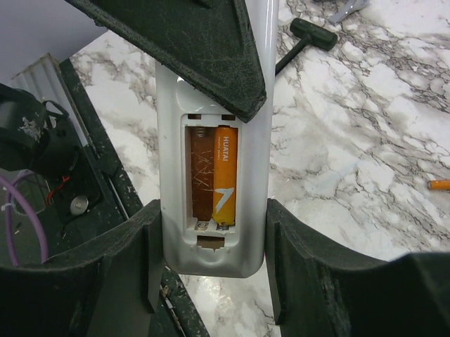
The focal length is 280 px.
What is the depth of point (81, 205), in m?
0.396
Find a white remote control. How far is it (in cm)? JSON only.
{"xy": [214, 246], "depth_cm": 12.3}
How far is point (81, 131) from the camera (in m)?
0.461
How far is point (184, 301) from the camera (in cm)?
31.8
